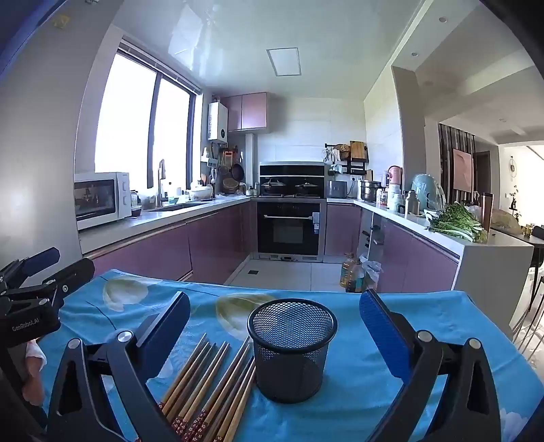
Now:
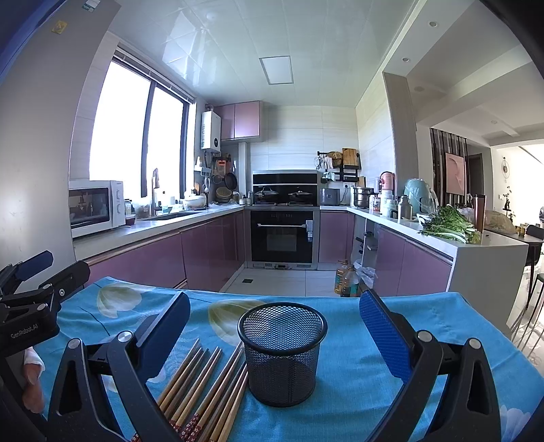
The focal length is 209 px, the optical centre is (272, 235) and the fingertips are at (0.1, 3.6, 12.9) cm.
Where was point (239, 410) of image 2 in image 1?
[246, 406]
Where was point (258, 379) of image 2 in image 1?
[266, 376]
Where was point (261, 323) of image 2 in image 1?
[270, 319]
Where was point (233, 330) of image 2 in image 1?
[241, 325]
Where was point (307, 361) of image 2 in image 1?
[315, 357]
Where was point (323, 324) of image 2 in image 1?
[333, 322]
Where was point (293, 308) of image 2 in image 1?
[302, 304]
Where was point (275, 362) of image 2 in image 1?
[284, 359]
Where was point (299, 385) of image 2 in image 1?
[306, 381]
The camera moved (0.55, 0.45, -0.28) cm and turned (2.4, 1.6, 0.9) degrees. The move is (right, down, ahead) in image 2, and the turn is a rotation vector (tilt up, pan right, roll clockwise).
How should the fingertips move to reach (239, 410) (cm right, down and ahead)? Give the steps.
Match in image 1: (246, 406)
Lens distortion: too large to triangulate
Depth by eye: about 16.3 cm
Right of the camera: about -3.6 cm
Down from the camera: about 18.8 cm
From the fingertips = (right, down, depth) - fingertips = (-3.6, 18.8, 16.3) - (0.1, 3.6, 12.9) = (-3.7, 15.2, 3.4) cm
Would the fingertips close on that exact spot? no
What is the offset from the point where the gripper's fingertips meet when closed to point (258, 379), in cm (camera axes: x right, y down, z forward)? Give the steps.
Match in image 1: (266, 376)
Lens distortion: too large to triangulate
Depth by eye: about 17.3 cm
Right of the camera: about -1.4 cm
Down from the camera: about 14.5 cm
From the fingertips = (right, down, depth) - fingertips = (-1.4, 14.5, 17.3) - (0.1, 3.6, 12.9) = (-1.5, 10.9, 4.4) cm
Would the fingertips close on that exact spot? no
